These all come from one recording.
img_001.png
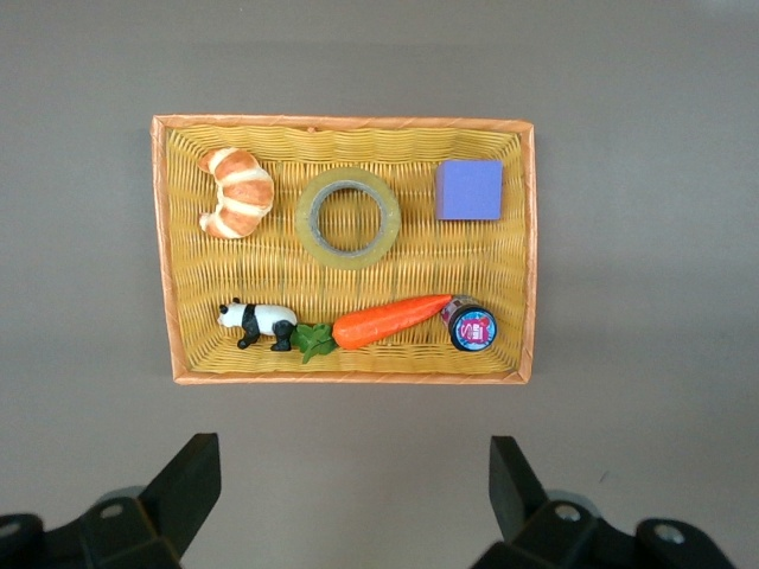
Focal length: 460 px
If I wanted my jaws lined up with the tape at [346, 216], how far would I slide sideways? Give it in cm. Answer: left by 3.3
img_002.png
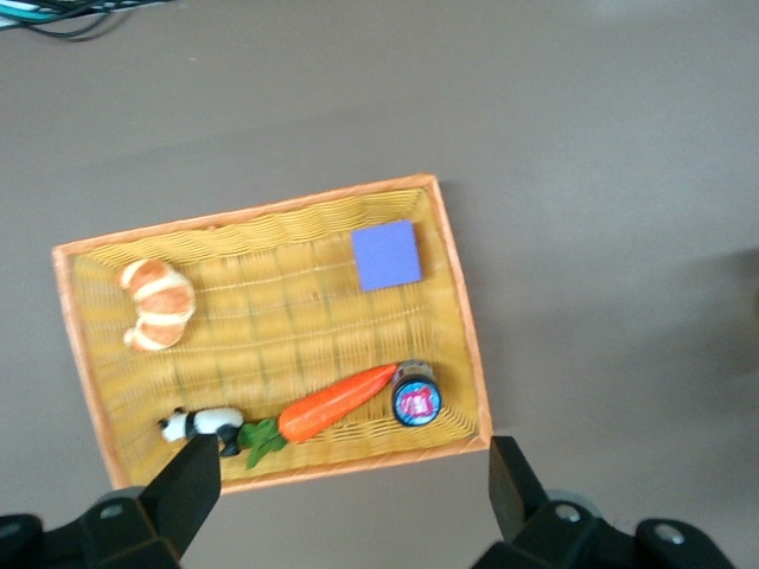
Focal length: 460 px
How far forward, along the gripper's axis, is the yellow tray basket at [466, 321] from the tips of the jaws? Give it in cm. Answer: 28.9
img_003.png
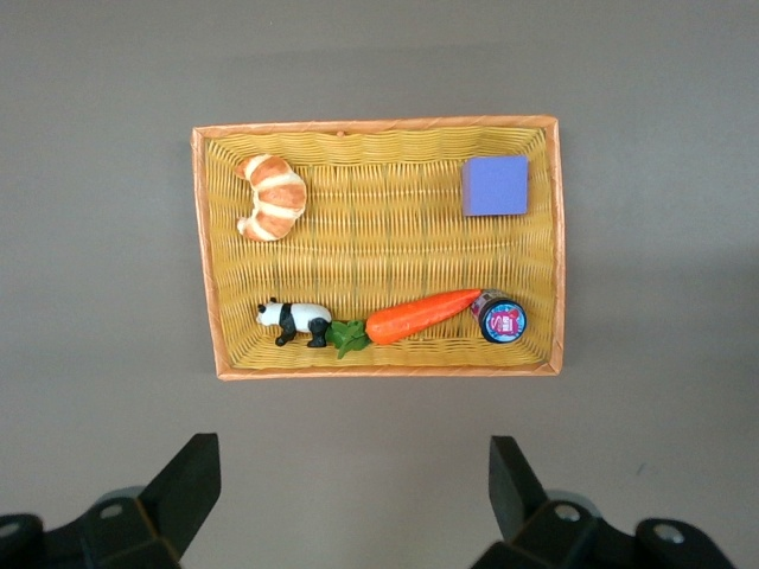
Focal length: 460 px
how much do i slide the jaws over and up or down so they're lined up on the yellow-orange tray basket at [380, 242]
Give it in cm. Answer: right by 0.6 / up by 8.4
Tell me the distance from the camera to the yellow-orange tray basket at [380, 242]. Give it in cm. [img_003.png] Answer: 56.0
